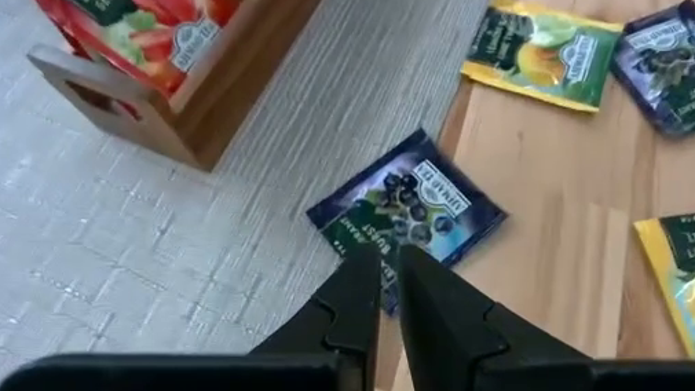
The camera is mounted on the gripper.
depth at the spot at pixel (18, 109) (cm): 26.9
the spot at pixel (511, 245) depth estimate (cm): 21.3
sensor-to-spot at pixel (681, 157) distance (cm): 22.4
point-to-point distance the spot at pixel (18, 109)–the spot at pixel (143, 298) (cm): 15.2
